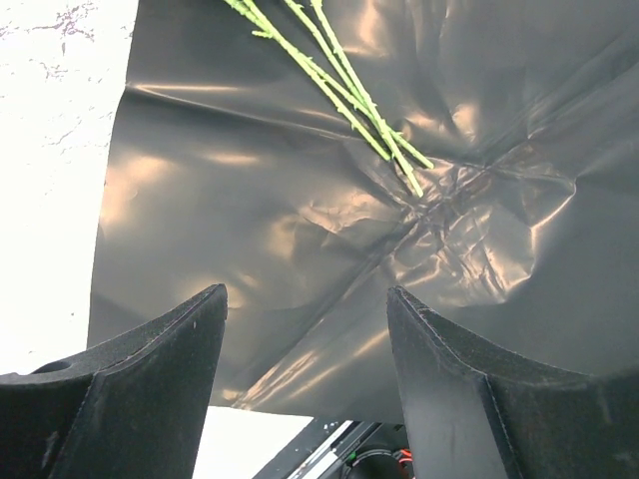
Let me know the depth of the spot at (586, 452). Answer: 44 mm
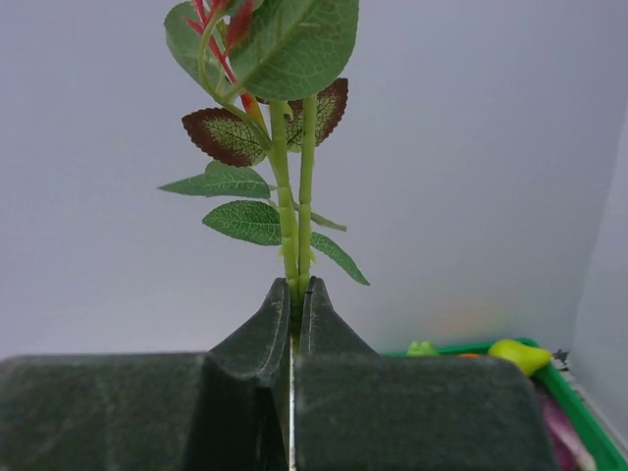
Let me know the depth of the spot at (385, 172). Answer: 538 mm
